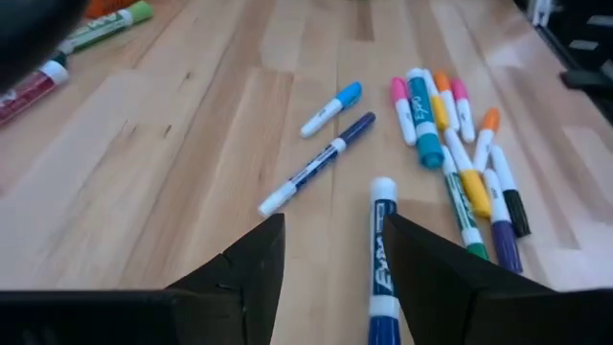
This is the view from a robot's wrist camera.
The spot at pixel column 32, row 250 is 0.0 cm above the tabletop.
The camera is 18.5 cm above the tabletop.
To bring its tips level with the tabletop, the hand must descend 8.8 cm.
